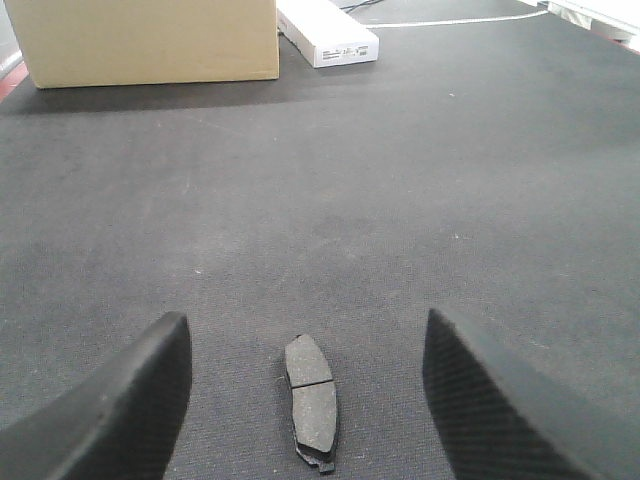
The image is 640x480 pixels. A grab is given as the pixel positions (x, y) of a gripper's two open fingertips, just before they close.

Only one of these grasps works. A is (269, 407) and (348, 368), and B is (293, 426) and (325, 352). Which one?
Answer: A

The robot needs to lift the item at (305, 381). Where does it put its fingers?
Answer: [[276, 400], [348, 390]]

